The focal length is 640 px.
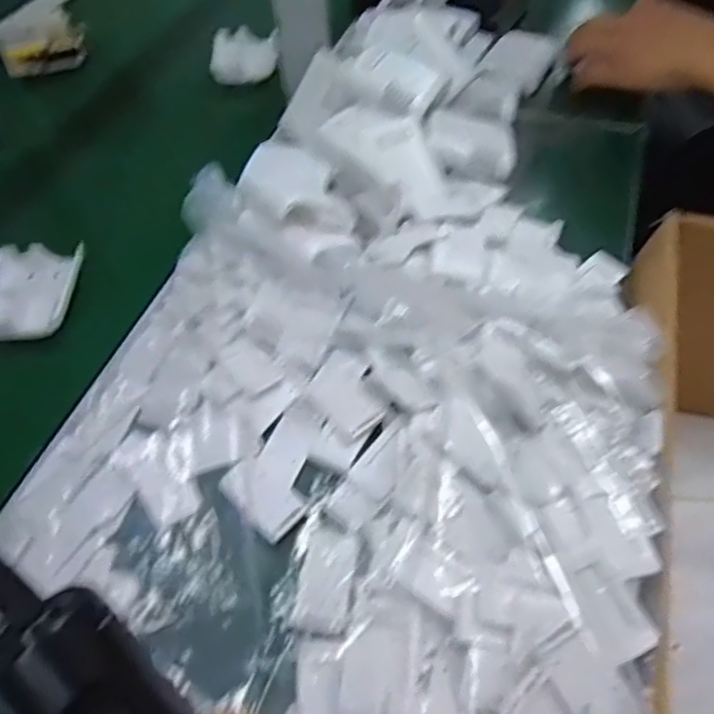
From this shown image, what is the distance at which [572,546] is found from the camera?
32.5 cm

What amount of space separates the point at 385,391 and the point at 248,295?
129 millimetres

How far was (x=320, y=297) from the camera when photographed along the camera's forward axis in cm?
45.9

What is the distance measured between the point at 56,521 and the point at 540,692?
27.1 centimetres

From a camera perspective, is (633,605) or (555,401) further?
(555,401)

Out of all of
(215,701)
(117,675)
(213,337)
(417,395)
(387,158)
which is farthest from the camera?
(387,158)

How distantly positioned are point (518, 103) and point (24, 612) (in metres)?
0.611

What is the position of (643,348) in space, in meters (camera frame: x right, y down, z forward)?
(0.172, -0.005, 0.391)

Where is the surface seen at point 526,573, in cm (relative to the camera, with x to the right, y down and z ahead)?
(8.4, 10.8, 32.4)

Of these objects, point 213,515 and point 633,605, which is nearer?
point 633,605

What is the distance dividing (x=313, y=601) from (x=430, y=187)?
13.62 inches

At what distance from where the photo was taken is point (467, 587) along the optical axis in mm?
324

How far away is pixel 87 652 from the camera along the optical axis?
182 mm

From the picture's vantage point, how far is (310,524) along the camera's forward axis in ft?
1.217

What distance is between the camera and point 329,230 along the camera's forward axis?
478 millimetres

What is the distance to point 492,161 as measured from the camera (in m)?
0.561

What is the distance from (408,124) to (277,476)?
320 mm

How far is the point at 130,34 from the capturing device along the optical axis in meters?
1.060

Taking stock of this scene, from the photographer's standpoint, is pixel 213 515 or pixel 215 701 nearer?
pixel 215 701

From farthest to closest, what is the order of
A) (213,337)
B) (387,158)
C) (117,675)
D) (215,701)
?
(387,158)
(213,337)
(215,701)
(117,675)

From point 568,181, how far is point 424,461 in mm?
488

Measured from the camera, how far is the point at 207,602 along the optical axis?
1.087 feet

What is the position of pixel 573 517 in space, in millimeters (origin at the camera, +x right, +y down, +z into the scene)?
(111, 82, 333)
